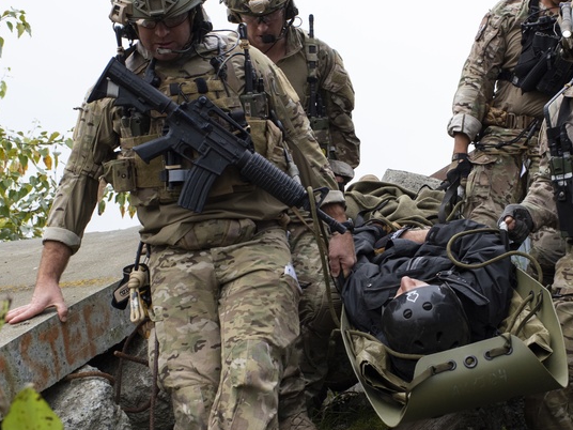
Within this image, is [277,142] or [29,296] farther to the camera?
[29,296]

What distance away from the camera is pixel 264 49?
5.30m

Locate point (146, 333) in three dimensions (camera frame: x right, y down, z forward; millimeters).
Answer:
(-587, 500, 4268)

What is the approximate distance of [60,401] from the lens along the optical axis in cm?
409

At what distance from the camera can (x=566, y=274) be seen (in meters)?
3.62

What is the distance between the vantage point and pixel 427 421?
12.6ft

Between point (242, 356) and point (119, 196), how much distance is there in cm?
442

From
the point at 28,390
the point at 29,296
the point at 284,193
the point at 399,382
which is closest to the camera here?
the point at 28,390

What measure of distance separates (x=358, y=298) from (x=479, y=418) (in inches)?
24.6

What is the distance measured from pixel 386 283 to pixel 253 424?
0.69 meters

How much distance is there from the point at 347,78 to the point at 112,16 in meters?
1.97

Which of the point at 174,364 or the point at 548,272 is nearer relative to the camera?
the point at 174,364

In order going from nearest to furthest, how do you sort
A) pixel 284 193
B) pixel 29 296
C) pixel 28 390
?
1. pixel 28 390
2. pixel 284 193
3. pixel 29 296

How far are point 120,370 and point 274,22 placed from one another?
1965 mm

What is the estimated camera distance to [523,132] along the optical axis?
4.73m

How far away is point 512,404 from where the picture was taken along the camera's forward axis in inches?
155

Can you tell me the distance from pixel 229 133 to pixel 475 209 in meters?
1.50

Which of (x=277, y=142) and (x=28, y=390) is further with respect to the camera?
(x=277, y=142)

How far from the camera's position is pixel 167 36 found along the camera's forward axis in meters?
3.86

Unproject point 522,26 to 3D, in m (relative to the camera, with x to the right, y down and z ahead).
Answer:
(1.11, -0.89, 4.67)

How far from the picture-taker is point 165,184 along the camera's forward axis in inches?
149

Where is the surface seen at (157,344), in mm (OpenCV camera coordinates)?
(-471, 477, 3701)

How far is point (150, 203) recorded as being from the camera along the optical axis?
3874 millimetres
